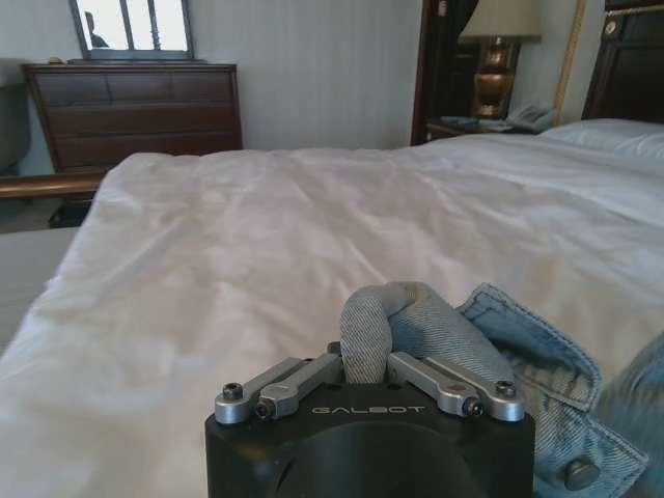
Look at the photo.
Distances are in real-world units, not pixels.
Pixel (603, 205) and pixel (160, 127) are 2.47 m apart.
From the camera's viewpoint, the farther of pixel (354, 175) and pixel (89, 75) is pixel (89, 75).
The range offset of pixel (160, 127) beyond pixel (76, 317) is 2.08 m.
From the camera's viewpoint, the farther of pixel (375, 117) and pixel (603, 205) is pixel (375, 117).
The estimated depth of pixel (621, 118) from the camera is 1.86 m.
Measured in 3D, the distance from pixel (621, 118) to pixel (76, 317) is 2.24 m.
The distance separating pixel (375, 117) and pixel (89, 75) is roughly 2.12 m.
